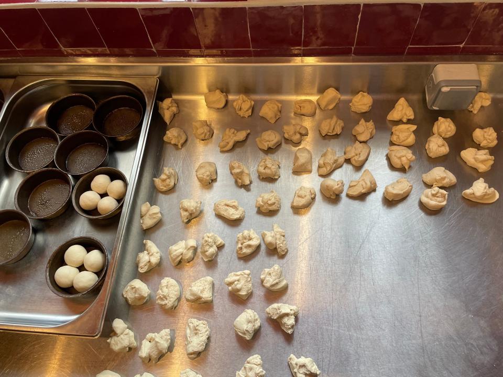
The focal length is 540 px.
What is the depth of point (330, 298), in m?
0.906
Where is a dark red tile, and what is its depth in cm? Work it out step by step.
Pixel: (387, 24)
Edge pixels: (358, 32), (418, 15)
Size in pixels = √((418 − 358)² + (32 − 15)²) = 62 px
True size ≈ 10.9 cm
Distance from the camera = focal length × true size ÷ size in pixels = 540 × 10.9 ÷ 62 = 94.9 cm
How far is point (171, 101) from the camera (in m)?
1.068
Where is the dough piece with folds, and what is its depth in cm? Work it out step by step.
Pixel: (196, 337)
Edge pixels: (192, 359), (198, 320)
Size in pixels = √((198 − 192)² + (359 − 320)²) = 39 px
True size ≈ 6.5 cm
Distance from the camera = focal length × true size ÷ size in pixels = 540 × 6.5 ÷ 39 = 90.0 cm
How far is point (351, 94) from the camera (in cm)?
105.8
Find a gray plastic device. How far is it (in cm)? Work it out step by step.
Pixel: (452, 86)
Edge pixels: (426, 99), (478, 73)
Size in pixels = √((478 − 426)² + (99 − 73)²) = 58 px
True size ≈ 10.4 cm
Distance from the camera = focal length × true size ÷ size in pixels = 540 × 10.4 ÷ 58 = 96.8 cm
